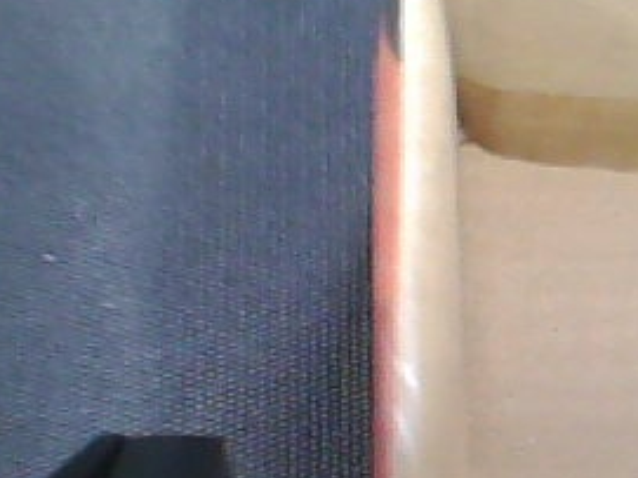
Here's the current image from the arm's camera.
Which object has the greater depth, the surface at (472, 116) or the surface at (363, 114)?
Answer:
surface at (363, 114)
From where this photo was taken, how far away is the surface at (248, 41)? Use centimetres. Leave out the unit.
Answer:
27.9
what is distance of the surface at (34, 168) to the camera
Use centimetres. Leave out the unit.
Answer:
28.9
